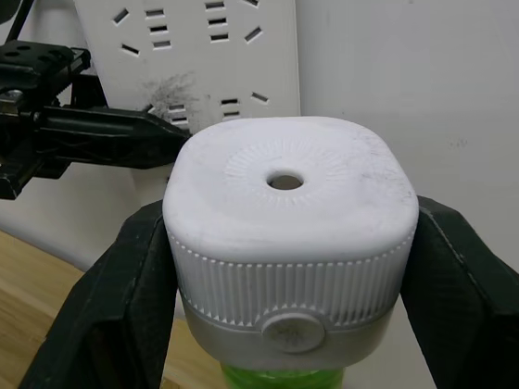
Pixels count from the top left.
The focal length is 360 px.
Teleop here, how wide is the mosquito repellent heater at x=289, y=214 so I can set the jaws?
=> Best guess: 0.049 m.
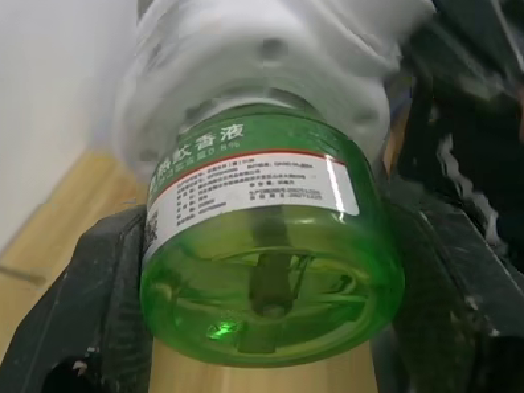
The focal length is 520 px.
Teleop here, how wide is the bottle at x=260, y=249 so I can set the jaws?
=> Best guess: 0.037 m.
